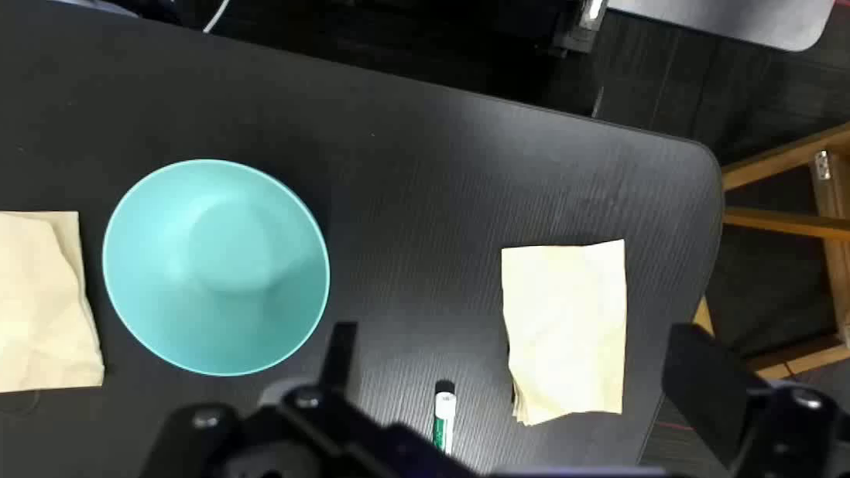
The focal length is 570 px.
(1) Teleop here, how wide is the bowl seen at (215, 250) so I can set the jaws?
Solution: 6.5in
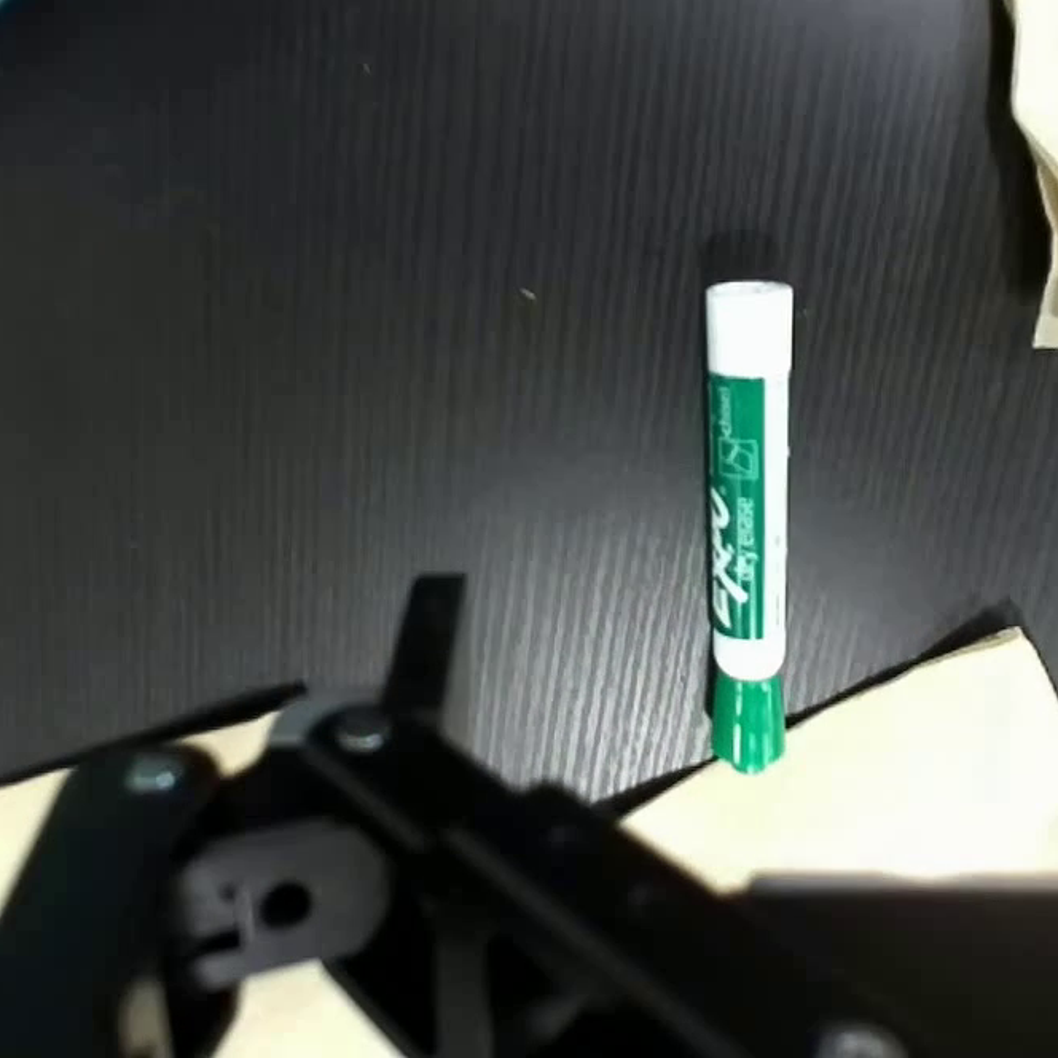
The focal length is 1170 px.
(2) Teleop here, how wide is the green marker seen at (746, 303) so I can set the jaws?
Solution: 0.7in
